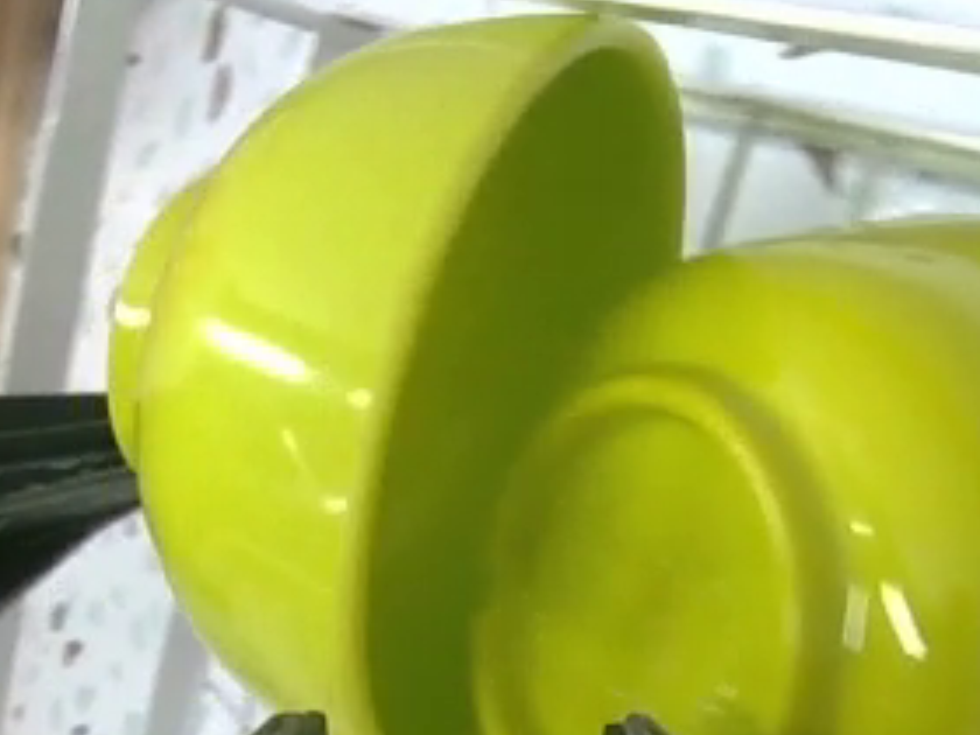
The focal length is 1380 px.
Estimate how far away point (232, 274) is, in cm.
15.9
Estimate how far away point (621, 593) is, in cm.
16.4
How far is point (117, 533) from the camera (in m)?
0.532
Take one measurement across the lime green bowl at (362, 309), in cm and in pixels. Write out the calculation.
True size ~ 8.7 cm
Opposite edges: (239, 674), (501, 17)
Size in the image = sqrt((501 - 239)**2 + (674 - 17)**2) = 707 px
